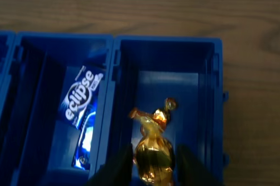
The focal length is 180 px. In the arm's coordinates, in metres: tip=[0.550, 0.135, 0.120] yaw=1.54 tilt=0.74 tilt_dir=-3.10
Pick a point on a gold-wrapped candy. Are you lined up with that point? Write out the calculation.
Gold-wrapped candy: pixel (153, 144)
Spot straight below the gripper: (157, 143)
Offset right in the picture ≈ -0.001 m
Offset up in the picture ≈ 0.000 m
Picture right, in the arm's axes = (cos(yaw), sin(yaw)) = (cos(1.54), sin(1.54)) = (0.031, 1.000)
Picture up, in the arm's axes = (-sin(yaw), cos(yaw)) = (-1.000, 0.031)
Move = offset right × picture right + offset up × picture up = -0.001 × (0.031, 1.000) + 0.000 × (-1.000, 0.031) = (0.000, -0.001) m
Target = tip + move = (0.550, 0.135) + (0.000, -0.001) = (0.550, 0.134) m
Length of the move = √(0.000² + (-0.001)²) = 0.001 m
Lined up (within 0.02 m)? 0.001 < 0.02, so yes
